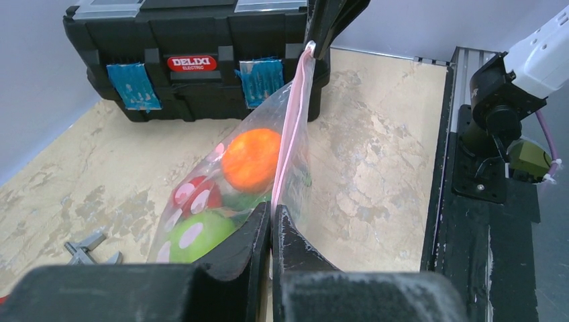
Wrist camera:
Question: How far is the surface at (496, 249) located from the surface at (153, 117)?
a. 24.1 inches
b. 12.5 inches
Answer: a

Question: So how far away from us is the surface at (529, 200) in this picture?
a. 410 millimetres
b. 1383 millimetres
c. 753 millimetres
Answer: a

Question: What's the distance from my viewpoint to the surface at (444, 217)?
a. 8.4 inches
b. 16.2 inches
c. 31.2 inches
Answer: b

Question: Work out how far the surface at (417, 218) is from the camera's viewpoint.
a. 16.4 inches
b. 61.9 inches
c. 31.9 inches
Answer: a

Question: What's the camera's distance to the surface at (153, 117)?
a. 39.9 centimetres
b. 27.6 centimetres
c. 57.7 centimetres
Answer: c

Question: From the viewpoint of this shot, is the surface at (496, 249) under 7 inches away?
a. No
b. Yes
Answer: a

